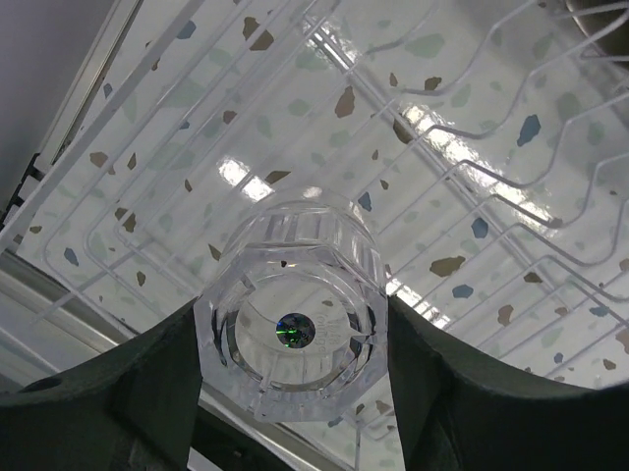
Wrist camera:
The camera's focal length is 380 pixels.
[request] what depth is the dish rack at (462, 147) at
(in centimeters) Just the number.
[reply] 26.2
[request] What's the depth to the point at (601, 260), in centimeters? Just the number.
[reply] 28.2
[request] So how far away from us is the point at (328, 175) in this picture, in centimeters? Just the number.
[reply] 27.1
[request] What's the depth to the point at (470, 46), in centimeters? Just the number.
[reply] 24.4
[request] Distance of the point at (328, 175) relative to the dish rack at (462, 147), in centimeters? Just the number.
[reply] 9.4
